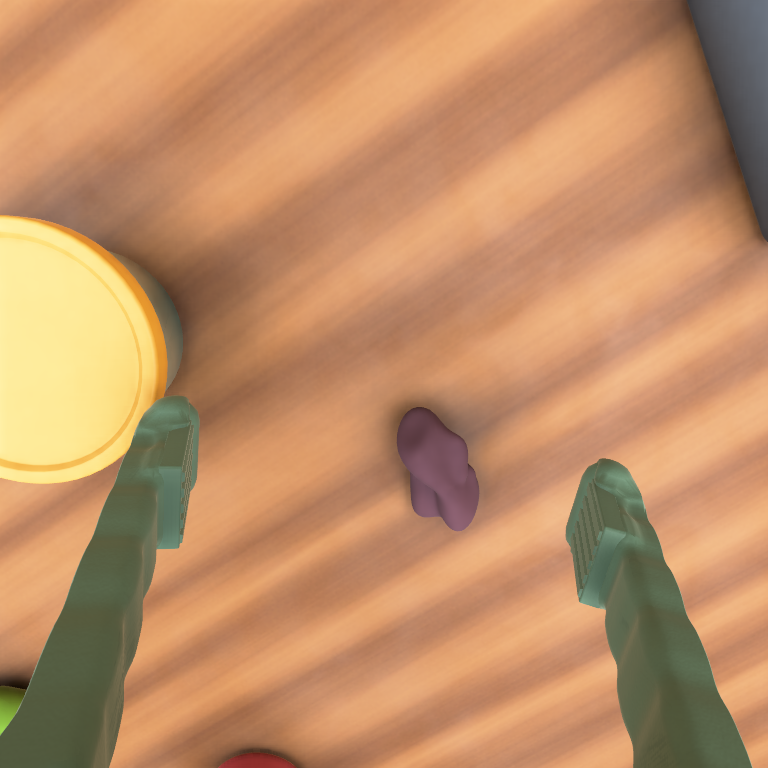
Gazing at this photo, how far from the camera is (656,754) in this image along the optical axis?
0.288 ft

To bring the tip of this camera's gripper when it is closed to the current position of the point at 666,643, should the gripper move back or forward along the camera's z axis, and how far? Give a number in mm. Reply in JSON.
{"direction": "back", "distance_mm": 73}

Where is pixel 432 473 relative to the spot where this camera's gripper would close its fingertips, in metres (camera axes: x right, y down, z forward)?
(0.018, 0.007, 0.034)

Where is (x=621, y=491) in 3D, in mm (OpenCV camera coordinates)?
(72, 32, 156)

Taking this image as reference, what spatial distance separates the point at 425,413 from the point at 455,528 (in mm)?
55

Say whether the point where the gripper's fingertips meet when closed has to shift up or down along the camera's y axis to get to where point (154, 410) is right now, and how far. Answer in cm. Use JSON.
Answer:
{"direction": "up", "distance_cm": 2.1}

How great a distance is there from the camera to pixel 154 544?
4.75 inches

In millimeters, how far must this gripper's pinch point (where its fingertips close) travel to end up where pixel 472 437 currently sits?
75

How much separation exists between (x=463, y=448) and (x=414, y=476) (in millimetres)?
32

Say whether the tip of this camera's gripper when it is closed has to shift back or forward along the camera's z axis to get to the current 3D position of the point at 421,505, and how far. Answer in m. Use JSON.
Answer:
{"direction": "forward", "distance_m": 0.060}

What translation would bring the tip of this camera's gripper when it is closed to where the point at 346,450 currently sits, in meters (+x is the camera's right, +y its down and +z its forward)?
(-0.019, 0.002, 0.065)

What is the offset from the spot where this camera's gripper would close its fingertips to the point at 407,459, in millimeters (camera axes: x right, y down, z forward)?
(8, 2, 34)

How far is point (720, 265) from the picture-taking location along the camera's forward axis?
21.9 centimetres

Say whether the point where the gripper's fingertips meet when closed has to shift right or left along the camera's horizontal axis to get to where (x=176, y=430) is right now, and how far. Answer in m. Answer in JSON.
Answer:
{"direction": "left", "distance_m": 0.062}

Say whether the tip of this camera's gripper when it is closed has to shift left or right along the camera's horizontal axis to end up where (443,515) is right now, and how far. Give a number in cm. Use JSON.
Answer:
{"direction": "right", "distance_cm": 2.4}

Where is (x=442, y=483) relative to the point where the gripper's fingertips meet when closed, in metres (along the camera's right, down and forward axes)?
(0.022, 0.012, 0.039)

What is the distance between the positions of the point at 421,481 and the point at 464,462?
0.064 ft

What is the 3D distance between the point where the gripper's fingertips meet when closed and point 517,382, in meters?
0.087

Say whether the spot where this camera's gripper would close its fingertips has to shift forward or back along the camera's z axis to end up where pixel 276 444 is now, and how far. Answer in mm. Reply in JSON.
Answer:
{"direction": "forward", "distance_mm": 64}

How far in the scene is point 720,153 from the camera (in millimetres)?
208
